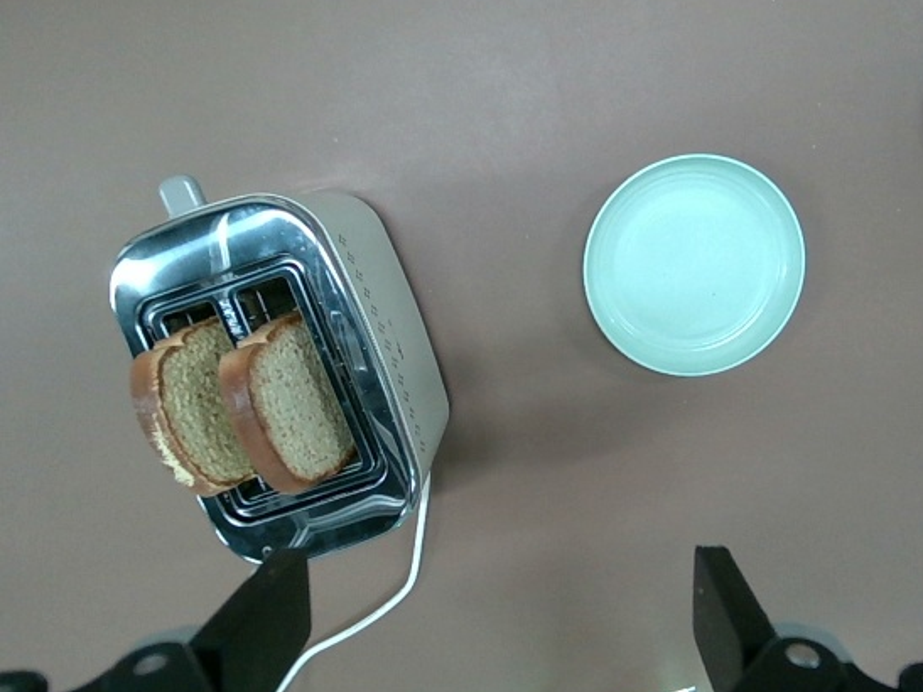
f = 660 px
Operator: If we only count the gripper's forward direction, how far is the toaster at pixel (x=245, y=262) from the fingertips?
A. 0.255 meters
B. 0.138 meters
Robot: A.
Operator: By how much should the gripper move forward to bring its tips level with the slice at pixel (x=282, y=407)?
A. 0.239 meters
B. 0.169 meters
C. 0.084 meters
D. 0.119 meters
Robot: A.
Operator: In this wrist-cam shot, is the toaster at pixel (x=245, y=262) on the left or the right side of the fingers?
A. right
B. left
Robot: B.
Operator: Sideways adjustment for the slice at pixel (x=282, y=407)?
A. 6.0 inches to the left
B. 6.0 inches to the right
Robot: A.
